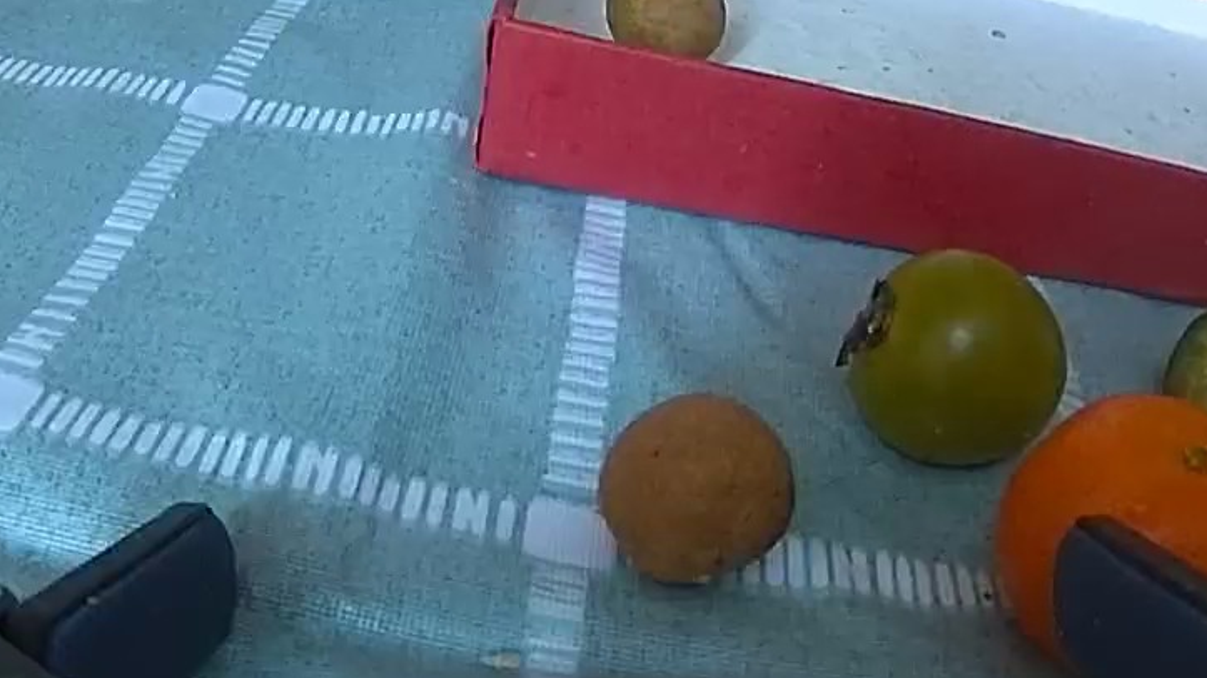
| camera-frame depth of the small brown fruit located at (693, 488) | 16.2 cm. |
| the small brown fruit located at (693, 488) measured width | 2.6 cm. |
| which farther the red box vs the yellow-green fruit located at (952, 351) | The red box. |
